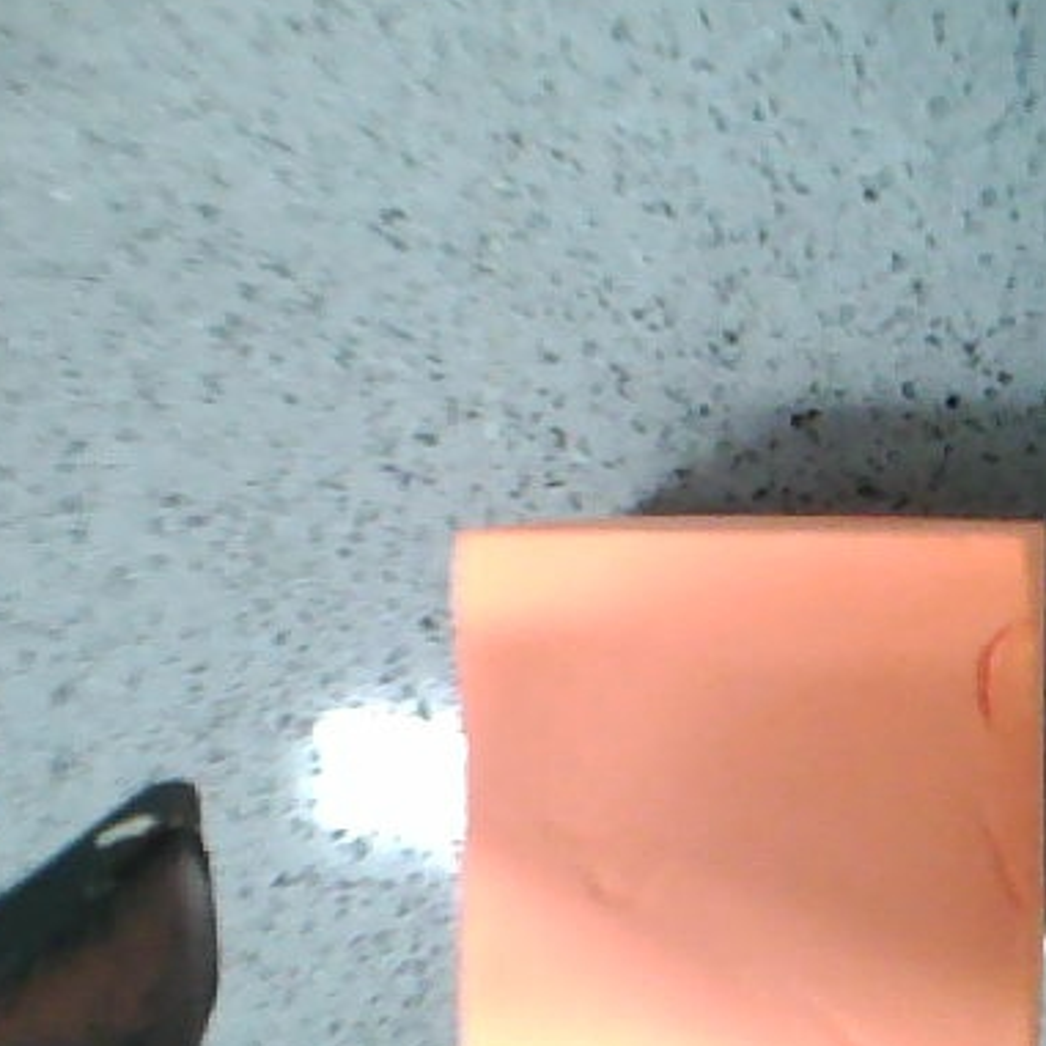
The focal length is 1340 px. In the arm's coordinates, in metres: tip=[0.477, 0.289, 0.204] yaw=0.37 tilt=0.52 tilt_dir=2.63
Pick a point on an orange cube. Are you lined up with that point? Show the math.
Orange cube: at (753, 857)
Where the gripper would land: (698, 861)
Offset right in the image ≈ 0.005 m
Offset up in the image ≈ 0.000 m
Image right, in the arm's axes = (cos(yaw), sin(yaw)) = (cos(0.37), sin(0.37)) = (0.932, 0.362)
Image up, in the arm's axes = (-sin(yaw), cos(yaw)) = (-0.362, 0.932)
Move = offset right × image right + offset up × image up = 0.005 × (0.932, 0.362) + 0.000 × (-0.362, 0.932) = (0.005, 0.002) m
Goal = tip + move = (0.477, 0.289) + (0.005, 0.002) = (0.482, 0.291) m
Length of the move = √(0.005² + 0.002²) = 0.005 m
Lined up (within 0.02 m)? 0.005 < 0.02, so yes
